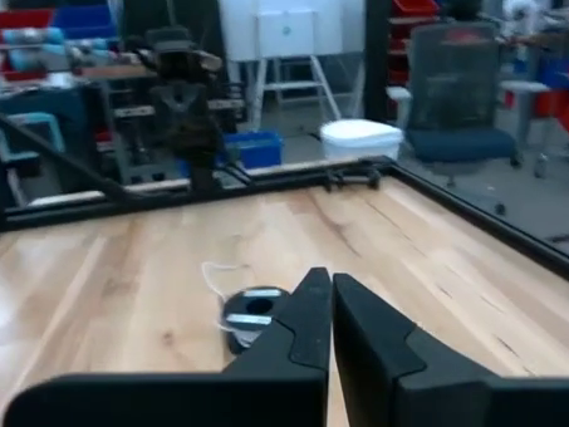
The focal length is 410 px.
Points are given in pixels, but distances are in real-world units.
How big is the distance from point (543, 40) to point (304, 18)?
8.481ft

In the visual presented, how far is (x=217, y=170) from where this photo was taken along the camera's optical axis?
2.479 feet

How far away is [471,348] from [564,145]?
333.7 centimetres

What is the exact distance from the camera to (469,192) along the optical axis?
8.396 feet

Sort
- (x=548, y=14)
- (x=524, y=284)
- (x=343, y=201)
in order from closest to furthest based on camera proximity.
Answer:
(x=524, y=284)
(x=343, y=201)
(x=548, y=14)

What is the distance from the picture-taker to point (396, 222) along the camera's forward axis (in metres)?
0.583

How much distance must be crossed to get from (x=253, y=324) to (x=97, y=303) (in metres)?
0.219

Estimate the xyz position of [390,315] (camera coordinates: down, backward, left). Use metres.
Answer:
(0.020, -0.077, -0.020)

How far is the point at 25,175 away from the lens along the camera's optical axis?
7.999 feet

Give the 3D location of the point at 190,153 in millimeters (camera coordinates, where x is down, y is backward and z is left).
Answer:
(-104, -715, 164)

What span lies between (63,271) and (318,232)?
1.129ft

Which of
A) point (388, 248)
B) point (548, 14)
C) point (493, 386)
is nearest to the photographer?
point (493, 386)

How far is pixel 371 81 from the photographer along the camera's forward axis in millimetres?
4357

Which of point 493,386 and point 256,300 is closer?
point 493,386

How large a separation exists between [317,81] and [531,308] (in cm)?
489.4

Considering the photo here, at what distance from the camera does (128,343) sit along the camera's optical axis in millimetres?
385

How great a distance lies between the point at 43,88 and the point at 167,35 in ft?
6.569

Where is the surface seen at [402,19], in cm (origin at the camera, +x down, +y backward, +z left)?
(-203.2, -423.6, -123.8)

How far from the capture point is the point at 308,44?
185.23 inches

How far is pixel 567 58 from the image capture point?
2731 mm

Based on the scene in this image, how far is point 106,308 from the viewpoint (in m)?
0.445

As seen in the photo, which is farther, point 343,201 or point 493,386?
point 343,201

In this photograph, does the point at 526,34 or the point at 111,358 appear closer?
the point at 111,358
